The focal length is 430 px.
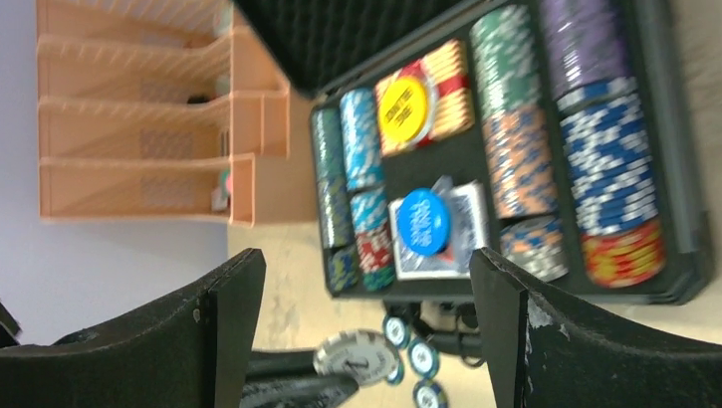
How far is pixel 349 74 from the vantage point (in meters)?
0.420

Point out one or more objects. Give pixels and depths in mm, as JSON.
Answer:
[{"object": "held chip", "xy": [359, 356], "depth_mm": 205}]

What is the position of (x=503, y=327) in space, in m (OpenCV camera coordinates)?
(0.037, 0.032, 0.111)

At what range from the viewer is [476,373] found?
0.374 metres

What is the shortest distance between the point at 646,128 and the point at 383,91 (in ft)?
0.672

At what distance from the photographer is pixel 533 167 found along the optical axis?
26.4cm

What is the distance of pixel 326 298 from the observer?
0.552m

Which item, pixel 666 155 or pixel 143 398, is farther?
pixel 666 155

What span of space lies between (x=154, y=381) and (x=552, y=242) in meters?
0.240

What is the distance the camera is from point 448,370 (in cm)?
39.8

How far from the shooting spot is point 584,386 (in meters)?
0.070

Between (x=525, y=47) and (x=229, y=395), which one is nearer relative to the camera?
(x=229, y=395)

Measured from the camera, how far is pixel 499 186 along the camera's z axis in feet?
0.909

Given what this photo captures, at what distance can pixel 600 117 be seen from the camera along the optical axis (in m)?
0.230

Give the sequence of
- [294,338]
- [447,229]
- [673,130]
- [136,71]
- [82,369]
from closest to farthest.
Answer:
[82,369], [673,130], [447,229], [294,338], [136,71]

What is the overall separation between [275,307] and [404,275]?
35.6cm

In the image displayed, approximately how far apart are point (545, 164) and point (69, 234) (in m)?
0.710

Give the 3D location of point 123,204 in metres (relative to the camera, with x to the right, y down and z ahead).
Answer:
(-0.379, 0.001, 0.697)
